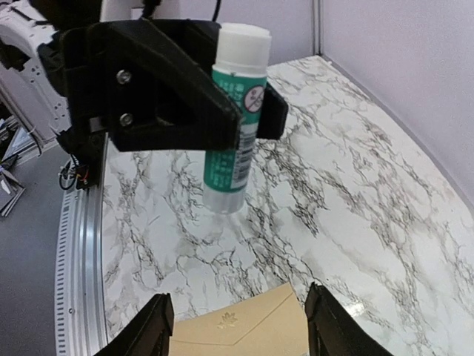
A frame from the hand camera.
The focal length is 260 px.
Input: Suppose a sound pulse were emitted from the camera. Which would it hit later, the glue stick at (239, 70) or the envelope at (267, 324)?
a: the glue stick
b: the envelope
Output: b
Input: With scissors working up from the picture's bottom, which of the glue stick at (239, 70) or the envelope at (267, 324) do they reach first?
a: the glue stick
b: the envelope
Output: b
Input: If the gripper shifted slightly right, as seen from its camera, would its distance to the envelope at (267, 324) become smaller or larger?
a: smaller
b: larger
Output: a
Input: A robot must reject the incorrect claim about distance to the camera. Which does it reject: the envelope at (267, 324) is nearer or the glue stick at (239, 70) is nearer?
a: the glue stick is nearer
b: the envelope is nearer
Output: b
